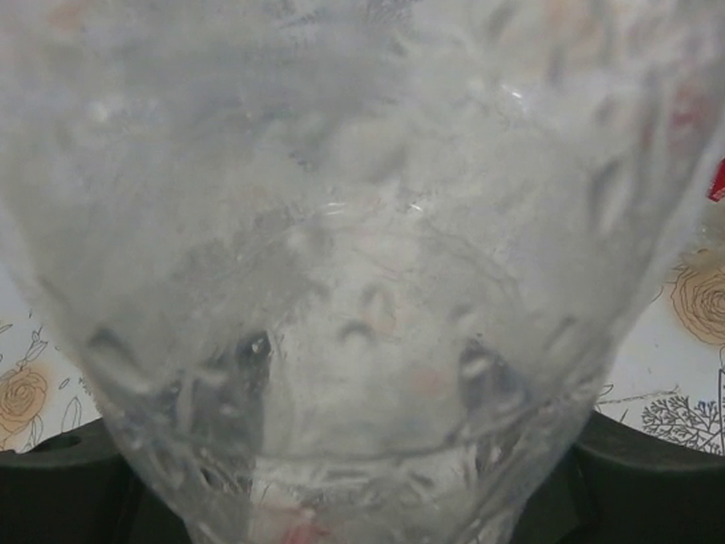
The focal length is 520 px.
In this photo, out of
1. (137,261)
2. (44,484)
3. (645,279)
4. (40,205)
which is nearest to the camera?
(44,484)

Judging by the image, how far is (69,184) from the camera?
0.893 feet

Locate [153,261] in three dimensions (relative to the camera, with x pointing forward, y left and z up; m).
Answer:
(0.249, 0.099, 0.005)

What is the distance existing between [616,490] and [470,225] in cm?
18.9

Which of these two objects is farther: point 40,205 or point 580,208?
point 40,205

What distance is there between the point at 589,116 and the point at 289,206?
157mm

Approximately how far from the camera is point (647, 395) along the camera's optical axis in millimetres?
199

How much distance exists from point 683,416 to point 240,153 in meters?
0.23

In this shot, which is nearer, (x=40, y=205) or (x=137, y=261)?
(x=137, y=261)

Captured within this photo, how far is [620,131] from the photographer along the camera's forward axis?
25.5cm

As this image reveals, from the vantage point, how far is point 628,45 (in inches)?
10.86

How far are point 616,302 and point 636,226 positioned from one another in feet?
0.12

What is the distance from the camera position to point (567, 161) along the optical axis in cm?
25.0

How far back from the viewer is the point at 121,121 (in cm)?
28.2

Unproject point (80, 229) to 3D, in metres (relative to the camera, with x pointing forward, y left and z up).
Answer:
(0.263, 0.142, 0.021)

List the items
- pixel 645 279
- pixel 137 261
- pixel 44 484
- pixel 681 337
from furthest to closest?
pixel 137 261 > pixel 645 279 > pixel 681 337 > pixel 44 484

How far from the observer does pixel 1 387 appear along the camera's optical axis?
241 millimetres

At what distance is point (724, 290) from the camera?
8.33 inches

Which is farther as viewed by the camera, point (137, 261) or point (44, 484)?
point (137, 261)

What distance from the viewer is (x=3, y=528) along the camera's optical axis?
4.9cm

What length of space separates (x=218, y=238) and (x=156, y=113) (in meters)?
0.09

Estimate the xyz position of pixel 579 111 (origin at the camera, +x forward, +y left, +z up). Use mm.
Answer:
(263, -110, 81)

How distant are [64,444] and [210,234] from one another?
0.598ft
